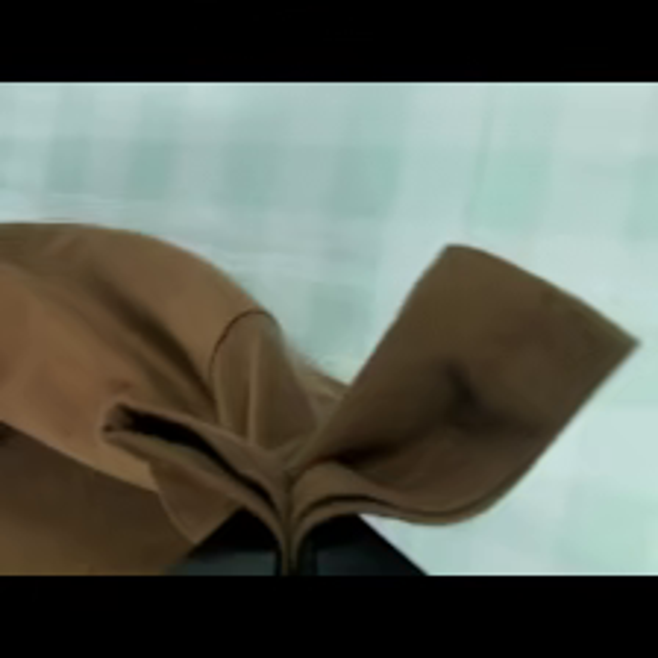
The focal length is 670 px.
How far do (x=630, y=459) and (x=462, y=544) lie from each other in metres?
0.091

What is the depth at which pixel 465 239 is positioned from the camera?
1.176 feet

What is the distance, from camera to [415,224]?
0.372 meters

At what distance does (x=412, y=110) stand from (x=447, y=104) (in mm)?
20

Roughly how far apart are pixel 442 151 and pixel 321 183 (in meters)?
0.072

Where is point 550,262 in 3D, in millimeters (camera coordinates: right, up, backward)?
(133, 52, -340)

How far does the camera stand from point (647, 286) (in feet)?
1.046

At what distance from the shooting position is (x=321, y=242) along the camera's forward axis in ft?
1.303

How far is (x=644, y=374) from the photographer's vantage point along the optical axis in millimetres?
314

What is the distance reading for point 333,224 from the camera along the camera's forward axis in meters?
0.395

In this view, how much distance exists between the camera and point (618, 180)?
1.081 feet

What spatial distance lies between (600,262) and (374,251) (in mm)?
117

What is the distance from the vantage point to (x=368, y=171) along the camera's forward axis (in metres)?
0.390

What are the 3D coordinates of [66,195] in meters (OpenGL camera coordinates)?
(-0.158, 0.123, -0.486)

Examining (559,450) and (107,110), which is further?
(107,110)

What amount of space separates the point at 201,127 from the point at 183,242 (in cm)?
7.5

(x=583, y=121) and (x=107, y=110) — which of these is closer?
(x=583, y=121)

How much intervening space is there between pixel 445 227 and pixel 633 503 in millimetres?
166

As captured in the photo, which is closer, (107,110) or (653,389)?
(653,389)

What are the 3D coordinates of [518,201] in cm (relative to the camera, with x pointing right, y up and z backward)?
(12.0, 8.5, -34.9)

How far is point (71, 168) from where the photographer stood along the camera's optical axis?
1.591 feet
